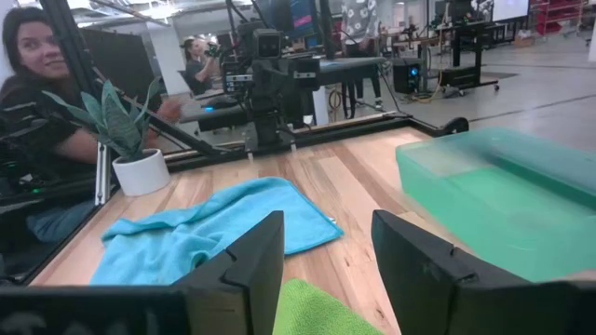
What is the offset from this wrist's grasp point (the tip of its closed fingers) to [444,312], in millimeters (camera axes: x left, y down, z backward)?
(-20, 12, 46)

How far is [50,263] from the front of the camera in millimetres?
441

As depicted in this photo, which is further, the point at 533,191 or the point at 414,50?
the point at 414,50

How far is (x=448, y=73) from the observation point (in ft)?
15.097

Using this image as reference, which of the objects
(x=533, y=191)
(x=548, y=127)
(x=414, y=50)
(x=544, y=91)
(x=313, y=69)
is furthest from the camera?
(x=414, y=50)

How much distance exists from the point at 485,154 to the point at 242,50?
1.658 feet

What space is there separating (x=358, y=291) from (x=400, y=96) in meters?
5.167

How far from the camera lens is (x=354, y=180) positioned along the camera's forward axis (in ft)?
1.778

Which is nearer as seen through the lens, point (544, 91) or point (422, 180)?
point (422, 180)

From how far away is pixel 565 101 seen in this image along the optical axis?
3422mm

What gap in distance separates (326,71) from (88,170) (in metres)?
0.812

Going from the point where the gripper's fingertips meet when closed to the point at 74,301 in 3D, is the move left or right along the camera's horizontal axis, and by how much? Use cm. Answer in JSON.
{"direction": "left", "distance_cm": 3.7}

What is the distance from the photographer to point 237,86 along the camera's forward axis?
57.6cm

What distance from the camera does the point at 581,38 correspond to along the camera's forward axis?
545.6 centimetres

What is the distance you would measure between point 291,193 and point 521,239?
33.1 cm

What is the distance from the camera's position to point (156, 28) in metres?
4.584

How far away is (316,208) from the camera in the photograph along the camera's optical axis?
45.7 cm

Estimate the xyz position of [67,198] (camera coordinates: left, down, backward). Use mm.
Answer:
(566, 73, -730)

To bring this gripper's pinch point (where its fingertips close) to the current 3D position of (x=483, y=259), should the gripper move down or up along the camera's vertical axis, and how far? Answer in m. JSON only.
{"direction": "down", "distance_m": 0.077}

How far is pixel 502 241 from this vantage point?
0.922 ft

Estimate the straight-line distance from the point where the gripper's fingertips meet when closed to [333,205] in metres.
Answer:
0.370

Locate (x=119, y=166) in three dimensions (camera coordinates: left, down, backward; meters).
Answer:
(0.368, -0.006, -0.615)

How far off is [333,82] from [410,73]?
14.054 feet

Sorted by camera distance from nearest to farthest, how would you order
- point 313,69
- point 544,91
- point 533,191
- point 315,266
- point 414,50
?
point 315,266 < point 533,191 < point 313,69 < point 544,91 < point 414,50

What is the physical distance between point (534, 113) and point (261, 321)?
4169 millimetres

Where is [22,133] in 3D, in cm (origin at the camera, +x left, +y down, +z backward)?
(65.0, -8.3, -70.3)

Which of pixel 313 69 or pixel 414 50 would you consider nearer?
pixel 313 69
